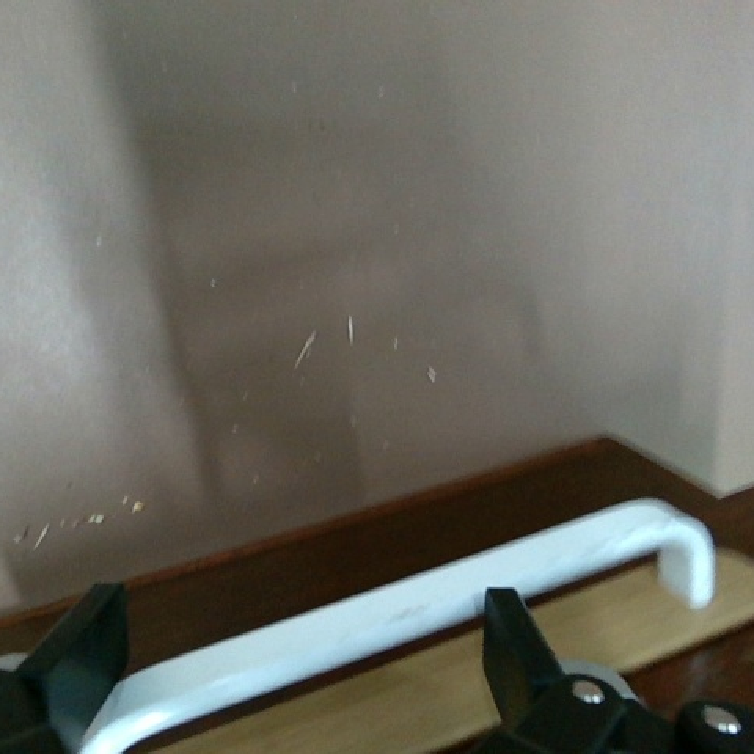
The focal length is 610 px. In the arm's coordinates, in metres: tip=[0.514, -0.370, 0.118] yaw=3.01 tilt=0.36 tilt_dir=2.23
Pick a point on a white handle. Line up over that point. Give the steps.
White handle: pixel (201, 682)
Spot straight below the gripper: (302, 613)
Error right in the image ≈ -0.029 m
Error up in the image ≈ -0.005 m
Image right, in the arm's axes = (cos(yaw), sin(yaw)) = (cos(3.01), sin(3.01)) = (-0.991, 0.131)
Image up, in the arm's axes = (-sin(yaw), cos(yaw)) = (-0.131, -0.991)
Move = error right × image right + error up × image up = -0.029 × (-0.991, 0.131) + (-0.005) × (-0.131, -0.991) = (0.029, 0.001) m
New position = tip + move = (0.514, -0.370) + (0.029, 0.001) = (0.543, -0.369) m
Distance to move = √(0.029² + 0.001²) = 0.029 m
Lined up before the move (within 0.02 m)? 0.029 ≥ 0.02, so no
